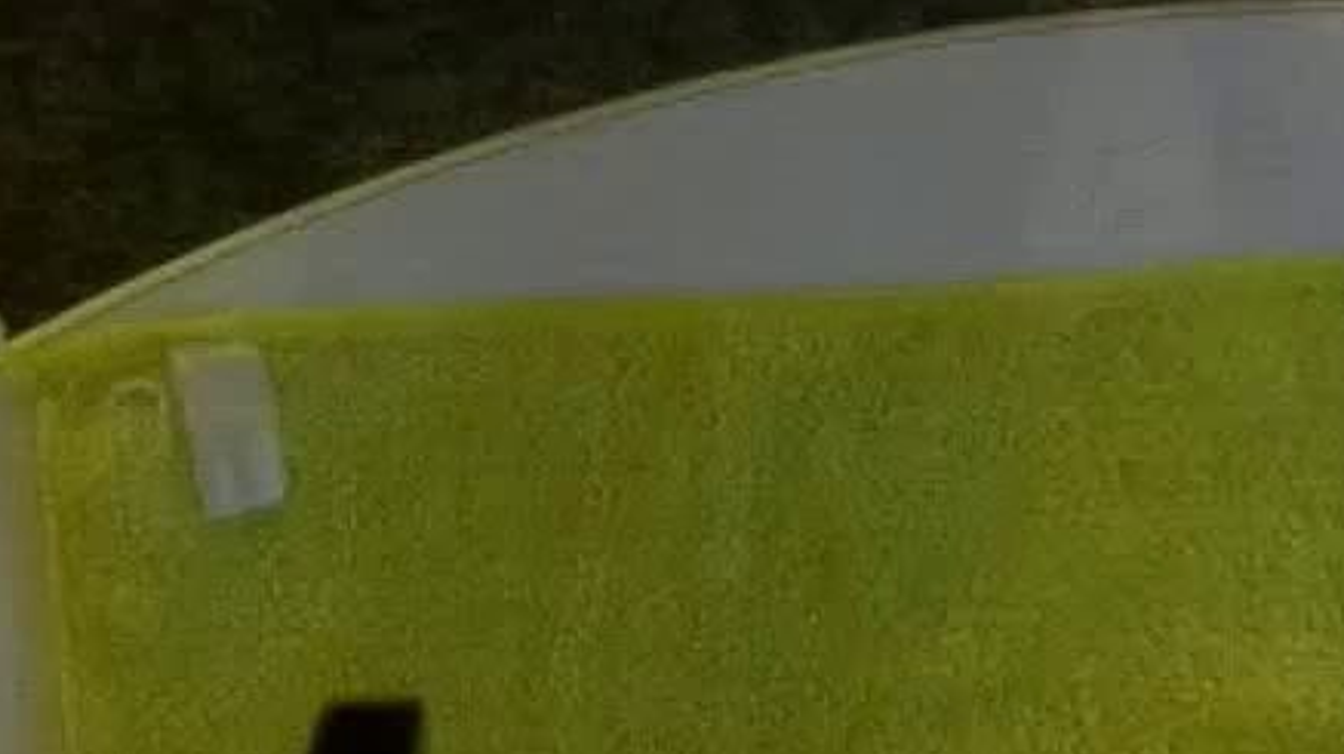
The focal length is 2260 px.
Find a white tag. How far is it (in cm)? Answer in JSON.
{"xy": [226, 389], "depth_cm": 50.0}
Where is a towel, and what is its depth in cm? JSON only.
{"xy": [964, 620], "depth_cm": 52.9}
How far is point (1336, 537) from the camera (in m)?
0.537
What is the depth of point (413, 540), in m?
0.513
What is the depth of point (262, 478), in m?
0.506
